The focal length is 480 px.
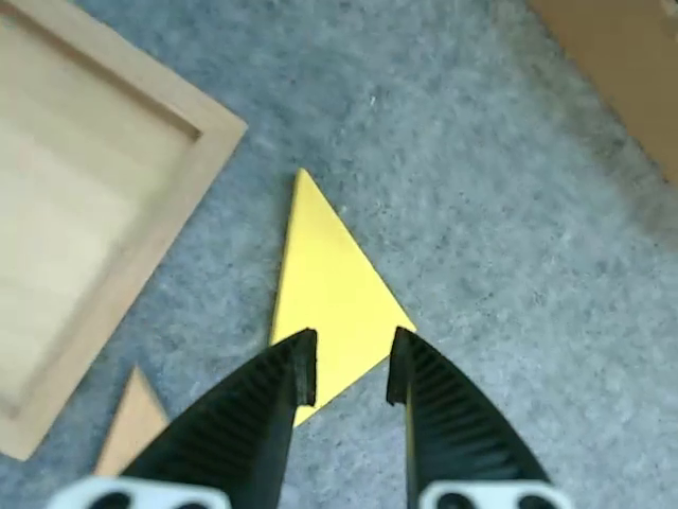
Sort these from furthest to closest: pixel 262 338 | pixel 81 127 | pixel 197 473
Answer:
pixel 262 338 > pixel 81 127 > pixel 197 473

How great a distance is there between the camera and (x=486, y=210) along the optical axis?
0.594ft

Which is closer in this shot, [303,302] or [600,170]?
[303,302]

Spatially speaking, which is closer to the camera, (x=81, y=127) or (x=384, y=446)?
(x=81, y=127)

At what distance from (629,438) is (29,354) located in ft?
0.767

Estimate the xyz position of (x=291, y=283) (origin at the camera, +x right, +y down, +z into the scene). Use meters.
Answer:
(-0.021, 0.010, 0.164)

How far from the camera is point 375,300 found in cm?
17.3

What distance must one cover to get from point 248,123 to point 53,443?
12.0cm

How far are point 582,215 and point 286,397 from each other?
0.145m

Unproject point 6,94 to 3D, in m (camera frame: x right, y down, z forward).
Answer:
(-0.100, -0.046, 0.138)

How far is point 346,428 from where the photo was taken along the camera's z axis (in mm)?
176

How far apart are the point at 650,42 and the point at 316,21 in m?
0.107

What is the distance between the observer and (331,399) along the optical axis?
0.173 metres

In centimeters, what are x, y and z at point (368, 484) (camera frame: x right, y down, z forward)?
(0.6, 8.6, 18.0)

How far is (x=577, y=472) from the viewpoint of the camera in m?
0.204

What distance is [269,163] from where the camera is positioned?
0.525 feet

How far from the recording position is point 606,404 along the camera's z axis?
20.4 cm

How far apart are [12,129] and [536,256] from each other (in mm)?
182

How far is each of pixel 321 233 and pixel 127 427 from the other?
0.086m

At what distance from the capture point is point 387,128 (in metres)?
0.169

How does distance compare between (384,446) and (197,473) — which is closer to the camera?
(197,473)

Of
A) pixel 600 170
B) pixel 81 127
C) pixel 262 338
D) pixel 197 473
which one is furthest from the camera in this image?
pixel 600 170

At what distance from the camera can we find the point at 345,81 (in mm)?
164
